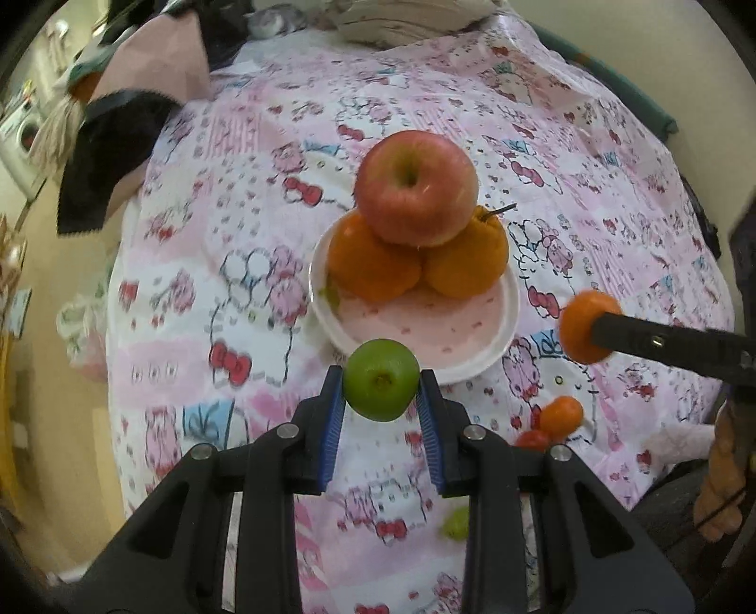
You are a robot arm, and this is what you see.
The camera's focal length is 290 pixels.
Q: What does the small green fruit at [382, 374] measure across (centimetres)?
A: 2.9 cm.
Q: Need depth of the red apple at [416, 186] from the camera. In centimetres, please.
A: 16.5 cm.
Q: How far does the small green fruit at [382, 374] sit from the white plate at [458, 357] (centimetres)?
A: 15.3 cm.
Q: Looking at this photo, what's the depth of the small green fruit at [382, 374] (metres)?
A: 0.105 m.
